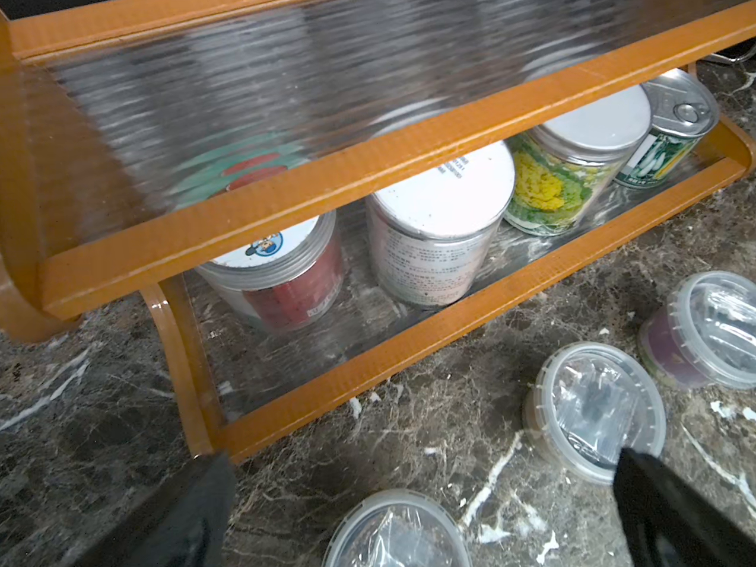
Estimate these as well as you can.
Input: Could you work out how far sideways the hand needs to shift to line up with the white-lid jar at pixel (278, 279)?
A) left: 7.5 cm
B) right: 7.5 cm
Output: A)
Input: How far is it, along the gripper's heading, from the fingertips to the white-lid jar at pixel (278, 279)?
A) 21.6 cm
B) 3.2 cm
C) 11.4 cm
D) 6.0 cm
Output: C)
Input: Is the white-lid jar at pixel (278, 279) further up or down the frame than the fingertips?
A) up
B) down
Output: A)
